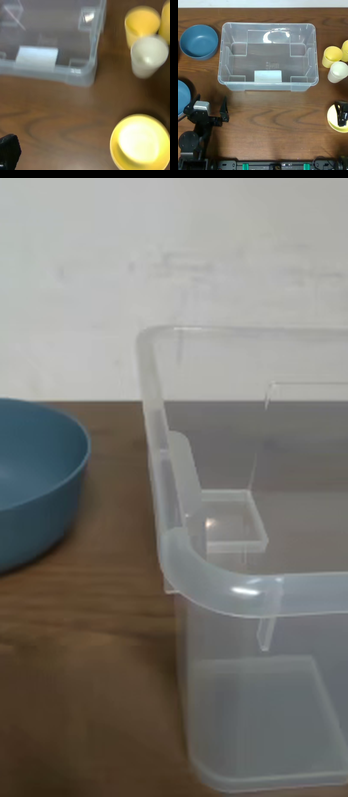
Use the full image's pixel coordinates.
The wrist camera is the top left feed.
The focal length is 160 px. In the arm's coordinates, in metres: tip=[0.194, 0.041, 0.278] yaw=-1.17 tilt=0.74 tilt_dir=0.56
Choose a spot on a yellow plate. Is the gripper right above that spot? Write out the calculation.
Yellow plate: at (141, 146)
Where the gripper would land: (113, 143)
Error right in the image ~ 0.061 m
Error up in the image ~ -0.005 m
Image right, in the arm's axes = (cos(yaw), sin(yaw)) = (cos(-1.17), sin(-1.17)) = (0.390, -0.921)
Image up, in the arm's axes = (-sin(yaw), cos(yaw)) = (0.921, 0.390)
Move = error right * image right + error up * image up = 0.061 * (0.390, -0.921) + (-0.005) * (0.921, 0.390) = (0.019, -0.058) m
Goal = tip + move = (0.194, 0.041) + (0.019, -0.058) = (0.213, -0.017) m
Distance to move = sqrt(0.019**2 + (-0.058)**2) = 0.061 m
Lined up (within 0.02 m)? 0.061 >= 0.02, so no
